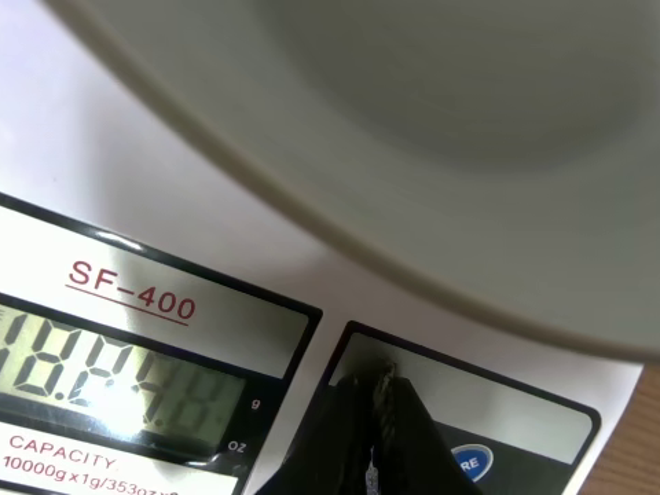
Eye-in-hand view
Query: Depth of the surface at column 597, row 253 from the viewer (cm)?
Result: 9.3 cm.
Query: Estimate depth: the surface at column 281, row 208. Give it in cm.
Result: 8.5 cm.
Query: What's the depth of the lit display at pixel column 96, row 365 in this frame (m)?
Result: 0.088 m.
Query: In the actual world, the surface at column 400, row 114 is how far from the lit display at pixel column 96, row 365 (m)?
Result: 0.077 m.
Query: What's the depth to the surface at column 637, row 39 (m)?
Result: 0.093 m.
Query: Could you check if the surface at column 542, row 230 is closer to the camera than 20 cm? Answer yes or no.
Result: Yes.
